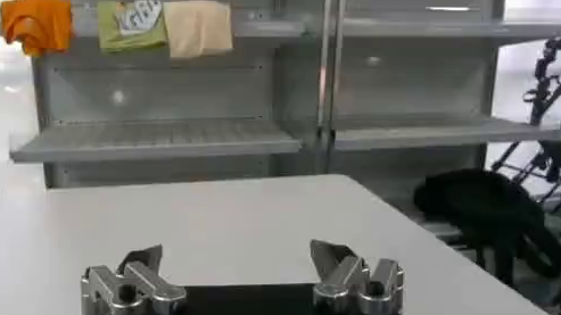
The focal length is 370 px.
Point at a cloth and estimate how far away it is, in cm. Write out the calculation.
Position in the image: (36, 21)
Opposite edges: (2, 28), (71, 23)
Size in the image = sqrt((71 - 2)^2 + (28 - 23)^2) = 69 px
True size ≈ 18.4 cm
Distance = focal length * true size / size in the image = 370 * 18.4 / 69 = 98.7 cm
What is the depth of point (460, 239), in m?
1.29
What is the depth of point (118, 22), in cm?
103.8
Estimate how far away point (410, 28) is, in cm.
119.2
